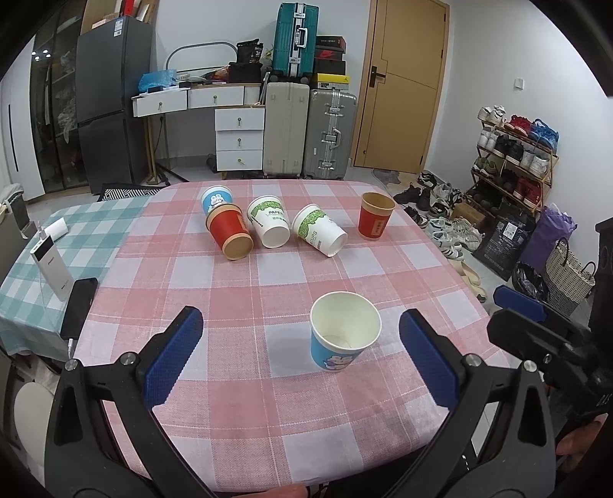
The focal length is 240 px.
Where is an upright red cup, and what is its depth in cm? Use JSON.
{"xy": [376, 221], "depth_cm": 45.0}
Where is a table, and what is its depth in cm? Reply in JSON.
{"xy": [268, 441], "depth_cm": 17.8}
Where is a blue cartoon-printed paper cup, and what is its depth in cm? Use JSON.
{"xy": [343, 337], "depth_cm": 29.0}
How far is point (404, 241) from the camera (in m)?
0.496
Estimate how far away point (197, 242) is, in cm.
42.5
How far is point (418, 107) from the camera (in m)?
2.002
